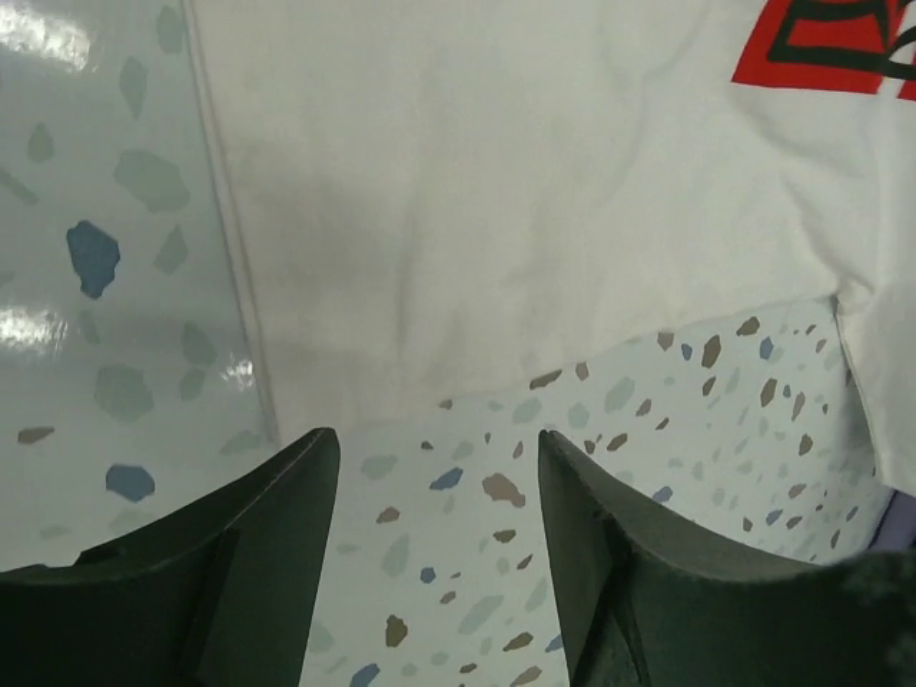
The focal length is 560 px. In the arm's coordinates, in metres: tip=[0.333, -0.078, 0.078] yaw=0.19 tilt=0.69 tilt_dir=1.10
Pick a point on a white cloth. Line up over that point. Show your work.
White cloth: pixel (478, 192)
Going straight down, the gripper lands at: (359, 362)
Gap right in the picture ≈ 0.048 m
Gap up in the picture ≈ 0.060 m
Picture right, in the arm's axes = (cos(yaw), sin(yaw)) = (cos(0.19), sin(0.19)) = (0.982, 0.189)
Picture up, in the arm's axes = (-sin(yaw), cos(yaw)) = (-0.189, 0.982)
Move = gap right × picture right + gap up × picture up = 0.048 × (0.982, 0.189) + 0.060 × (-0.189, 0.982) = (0.036, 0.068) m
Target = tip + move = (0.333, -0.078) + (0.036, 0.068) = (0.369, -0.010) m
Length of the move = √(0.036² + 0.068²) = 0.077 m
Lined up before moving (within 0.02 m)? 0.077 ≥ 0.02, so no
